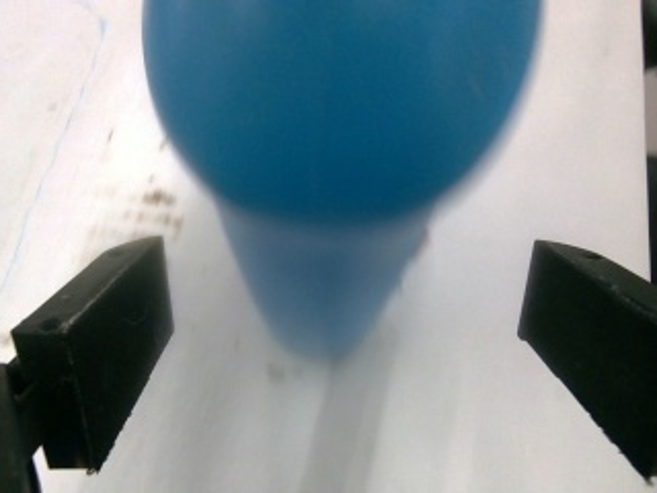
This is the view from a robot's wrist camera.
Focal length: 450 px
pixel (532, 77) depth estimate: 248 mm.
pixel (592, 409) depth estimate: 83 mm.
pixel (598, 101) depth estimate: 246 mm.
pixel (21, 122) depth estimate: 229 mm.
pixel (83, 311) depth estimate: 69 mm.
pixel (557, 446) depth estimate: 192 mm.
